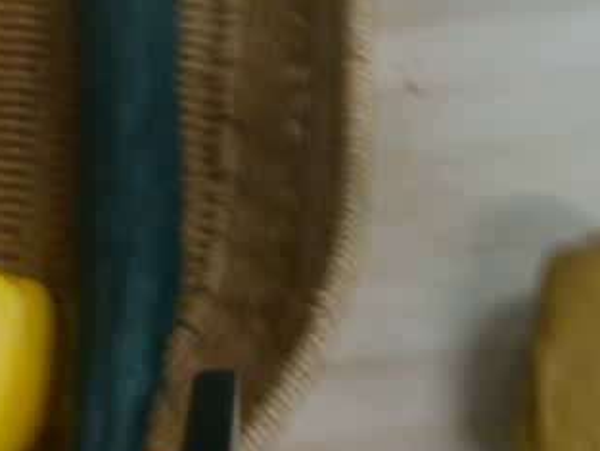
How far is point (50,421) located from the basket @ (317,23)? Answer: 15.6 cm
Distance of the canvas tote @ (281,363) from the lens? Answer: not in frame
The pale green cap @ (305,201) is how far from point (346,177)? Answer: not in view
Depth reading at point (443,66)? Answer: 42.4 cm
